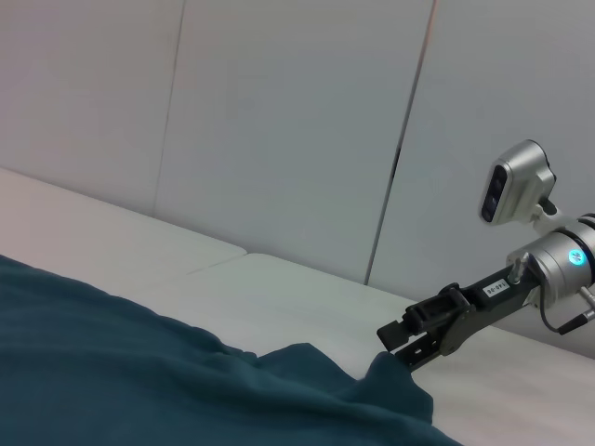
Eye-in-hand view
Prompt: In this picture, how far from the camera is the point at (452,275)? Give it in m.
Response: That's 0.812 m.

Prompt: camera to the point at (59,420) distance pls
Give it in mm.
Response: It's roughly 377 mm from the lens.

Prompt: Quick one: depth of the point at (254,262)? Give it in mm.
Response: Close to 844 mm.

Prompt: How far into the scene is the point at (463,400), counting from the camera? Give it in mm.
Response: Depth: 545 mm.

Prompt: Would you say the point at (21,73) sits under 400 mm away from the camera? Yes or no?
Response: no

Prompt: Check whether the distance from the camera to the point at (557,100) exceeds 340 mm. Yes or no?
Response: yes

